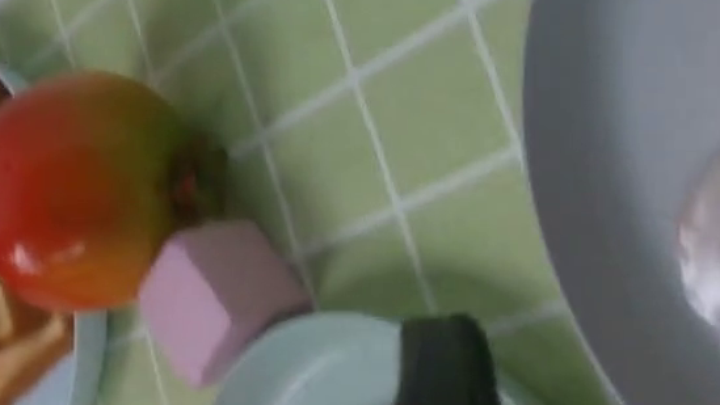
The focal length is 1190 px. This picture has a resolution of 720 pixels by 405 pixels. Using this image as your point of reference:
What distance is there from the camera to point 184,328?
1.205 ft

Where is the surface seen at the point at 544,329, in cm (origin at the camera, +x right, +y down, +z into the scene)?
(4.7, 3.3, 31.5)

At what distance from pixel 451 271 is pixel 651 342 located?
70mm

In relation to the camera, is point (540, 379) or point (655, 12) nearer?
point (655, 12)

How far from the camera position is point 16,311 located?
45.0 cm

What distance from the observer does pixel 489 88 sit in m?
0.32

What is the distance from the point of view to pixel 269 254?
0.38 m

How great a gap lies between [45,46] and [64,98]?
0.392ft

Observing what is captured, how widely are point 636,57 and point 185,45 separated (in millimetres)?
181

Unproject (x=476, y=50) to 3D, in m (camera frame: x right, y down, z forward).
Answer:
(0.031, -0.041, 0.318)

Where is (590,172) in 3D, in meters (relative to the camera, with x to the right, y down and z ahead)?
(0.054, -0.007, 0.285)

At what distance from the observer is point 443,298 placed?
338 mm

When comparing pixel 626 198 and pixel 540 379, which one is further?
pixel 540 379

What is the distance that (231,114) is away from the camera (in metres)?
0.40

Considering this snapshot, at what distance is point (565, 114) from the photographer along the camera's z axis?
11.18 inches

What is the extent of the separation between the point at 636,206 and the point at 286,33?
135mm

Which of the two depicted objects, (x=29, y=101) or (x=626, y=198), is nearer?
(x=626, y=198)

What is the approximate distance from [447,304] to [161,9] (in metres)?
0.16

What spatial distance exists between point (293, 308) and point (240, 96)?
73 millimetres

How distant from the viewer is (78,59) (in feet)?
1.51

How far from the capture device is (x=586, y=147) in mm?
285

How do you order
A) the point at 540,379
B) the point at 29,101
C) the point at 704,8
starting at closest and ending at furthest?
the point at 704,8, the point at 540,379, the point at 29,101

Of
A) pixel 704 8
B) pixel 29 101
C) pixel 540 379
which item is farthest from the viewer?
pixel 29 101
